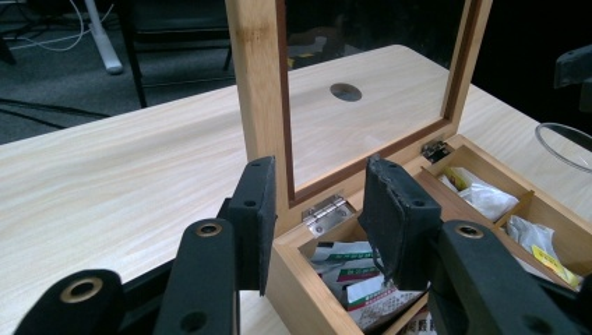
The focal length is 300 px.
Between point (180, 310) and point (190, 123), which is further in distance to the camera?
point (190, 123)

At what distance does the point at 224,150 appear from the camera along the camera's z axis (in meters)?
0.340

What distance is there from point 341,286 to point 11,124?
4.840 feet

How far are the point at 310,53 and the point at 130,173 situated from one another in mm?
232

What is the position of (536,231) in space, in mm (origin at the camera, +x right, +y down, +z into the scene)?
(197, 52, 246)

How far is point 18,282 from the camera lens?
21.8cm

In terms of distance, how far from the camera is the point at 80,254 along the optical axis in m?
0.238

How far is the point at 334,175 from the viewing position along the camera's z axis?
21.2cm

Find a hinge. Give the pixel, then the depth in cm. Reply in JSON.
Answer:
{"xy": [324, 211], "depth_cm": 21.0}

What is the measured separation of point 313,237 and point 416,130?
13.9 centimetres

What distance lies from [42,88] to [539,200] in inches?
67.50

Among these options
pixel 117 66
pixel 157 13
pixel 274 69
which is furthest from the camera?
pixel 117 66

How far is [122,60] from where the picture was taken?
151.8 cm

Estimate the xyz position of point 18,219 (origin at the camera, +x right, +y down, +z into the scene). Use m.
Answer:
(-0.230, 0.043, 0.249)

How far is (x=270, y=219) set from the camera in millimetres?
88

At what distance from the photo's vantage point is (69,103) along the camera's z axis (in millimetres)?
1262

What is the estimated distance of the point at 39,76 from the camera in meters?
1.356

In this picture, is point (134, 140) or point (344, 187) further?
point (134, 140)
